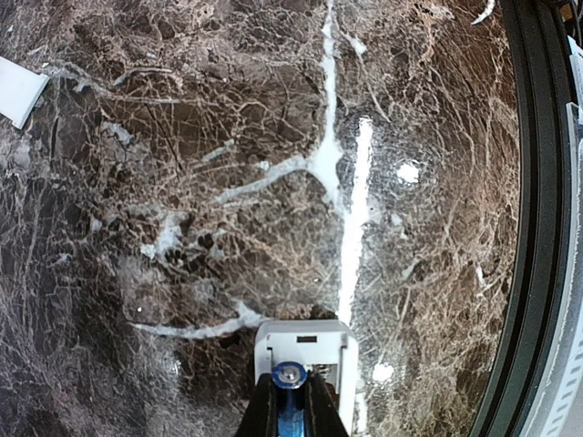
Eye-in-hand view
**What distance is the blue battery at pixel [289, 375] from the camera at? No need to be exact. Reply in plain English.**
Relative to the camera, the blue battery at pixel [289, 375] sits at a depth of 3 inches.

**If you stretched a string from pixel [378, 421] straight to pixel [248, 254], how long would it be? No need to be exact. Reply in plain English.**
Measured in 3D, the distance from pixel [378, 421] to pixel [248, 254] is 4 inches.

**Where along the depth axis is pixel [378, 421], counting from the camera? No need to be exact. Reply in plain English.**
Seen from the camera, pixel [378, 421] lies at a depth of 5 inches.

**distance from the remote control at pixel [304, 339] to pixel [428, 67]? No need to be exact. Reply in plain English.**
From the remote control at pixel [304, 339] to pixel [428, 67] it is 5 inches.

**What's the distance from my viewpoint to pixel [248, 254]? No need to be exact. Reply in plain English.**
The depth of pixel [248, 254] is 5 inches.

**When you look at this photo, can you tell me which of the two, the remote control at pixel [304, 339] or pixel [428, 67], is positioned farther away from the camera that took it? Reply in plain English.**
Seen from the camera, of the remote control at pixel [304, 339] and pixel [428, 67] the further one is pixel [428, 67].

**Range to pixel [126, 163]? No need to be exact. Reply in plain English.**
From where the picture was taken, pixel [126, 163] is about 4 inches away.

